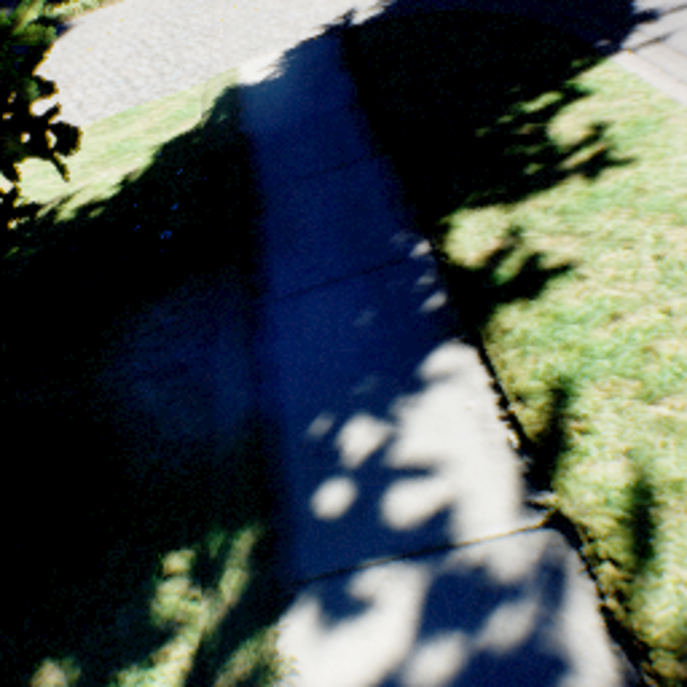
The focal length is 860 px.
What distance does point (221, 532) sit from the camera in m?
4.00

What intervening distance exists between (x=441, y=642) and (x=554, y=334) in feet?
5.73

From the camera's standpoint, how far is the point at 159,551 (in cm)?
413

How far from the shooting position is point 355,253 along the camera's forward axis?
18.6 ft

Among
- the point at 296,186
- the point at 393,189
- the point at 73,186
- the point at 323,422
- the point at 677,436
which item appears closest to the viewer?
the point at 677,436

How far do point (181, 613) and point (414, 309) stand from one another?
2066mm

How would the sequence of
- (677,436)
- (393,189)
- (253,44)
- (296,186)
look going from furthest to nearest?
(253,44), (296,186), (393,189), (677,436)

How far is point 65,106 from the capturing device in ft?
39.3

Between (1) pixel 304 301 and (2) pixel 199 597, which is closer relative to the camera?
(2) pixel 199 597

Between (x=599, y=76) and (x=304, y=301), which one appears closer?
(x=304, y=301)

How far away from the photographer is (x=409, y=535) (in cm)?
369

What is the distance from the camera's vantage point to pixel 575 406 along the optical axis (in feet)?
13.2

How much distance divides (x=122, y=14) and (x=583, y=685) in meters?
17.4

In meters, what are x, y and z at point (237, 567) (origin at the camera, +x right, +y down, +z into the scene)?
(-0.47, 0.91, 3.77)

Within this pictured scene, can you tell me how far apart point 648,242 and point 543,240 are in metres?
0.56

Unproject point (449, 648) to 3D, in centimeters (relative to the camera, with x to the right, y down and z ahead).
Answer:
(34, 101, 326)

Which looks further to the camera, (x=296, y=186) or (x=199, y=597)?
(x=296, y=186)

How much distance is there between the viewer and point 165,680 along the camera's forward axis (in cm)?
358

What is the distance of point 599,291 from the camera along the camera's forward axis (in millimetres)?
4636

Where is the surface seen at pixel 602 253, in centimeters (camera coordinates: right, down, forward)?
(138, -52, 490)

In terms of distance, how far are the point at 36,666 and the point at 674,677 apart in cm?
246

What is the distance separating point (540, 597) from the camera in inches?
131

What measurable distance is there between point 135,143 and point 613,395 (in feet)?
22.7
